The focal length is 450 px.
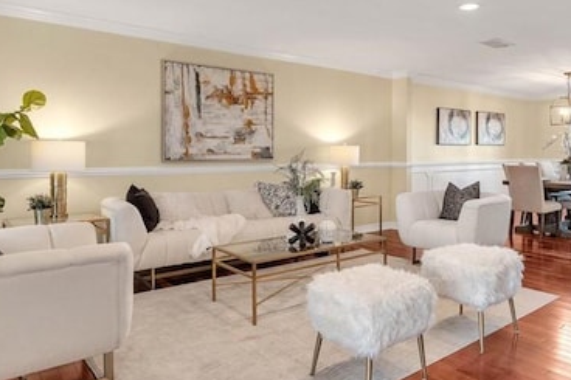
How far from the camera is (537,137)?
8.97 m

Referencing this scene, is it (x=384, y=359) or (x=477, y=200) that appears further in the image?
(x=477, y=200)

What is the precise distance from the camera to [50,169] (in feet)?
13.2

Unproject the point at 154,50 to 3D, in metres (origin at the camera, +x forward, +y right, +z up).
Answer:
(4.75, -1.30, 1.45)

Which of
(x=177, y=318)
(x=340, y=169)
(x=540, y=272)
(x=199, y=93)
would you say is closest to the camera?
(x=177, y=318)

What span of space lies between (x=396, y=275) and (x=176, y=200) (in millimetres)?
2838

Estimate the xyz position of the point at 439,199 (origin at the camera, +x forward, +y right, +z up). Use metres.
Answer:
(4.63, 1.67, -0.10)

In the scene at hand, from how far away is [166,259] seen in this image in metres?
4.22

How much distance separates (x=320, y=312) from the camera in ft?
7.79

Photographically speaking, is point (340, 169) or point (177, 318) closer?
point (177, 318)

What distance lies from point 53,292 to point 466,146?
7.09 meters

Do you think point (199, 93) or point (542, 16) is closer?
point (542, 16)

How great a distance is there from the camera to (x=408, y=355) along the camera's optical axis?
2.66 m

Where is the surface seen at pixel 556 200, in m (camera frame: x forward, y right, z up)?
(5.75, 3.76, -0.16)

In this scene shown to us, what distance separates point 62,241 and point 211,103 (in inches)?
96.2

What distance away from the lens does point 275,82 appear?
5477 mm

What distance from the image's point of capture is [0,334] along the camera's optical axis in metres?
2.20

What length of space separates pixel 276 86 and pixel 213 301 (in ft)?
9.19

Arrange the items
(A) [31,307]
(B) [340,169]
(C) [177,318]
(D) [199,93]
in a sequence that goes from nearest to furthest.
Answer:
(A) [31,307] < (C) [177,318] < (D) [199,93] < (B) [340,169]

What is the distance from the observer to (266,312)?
3.45m

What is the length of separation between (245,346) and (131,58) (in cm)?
313

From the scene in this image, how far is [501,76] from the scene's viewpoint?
21.9 ft

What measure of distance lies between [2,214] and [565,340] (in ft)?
14.7
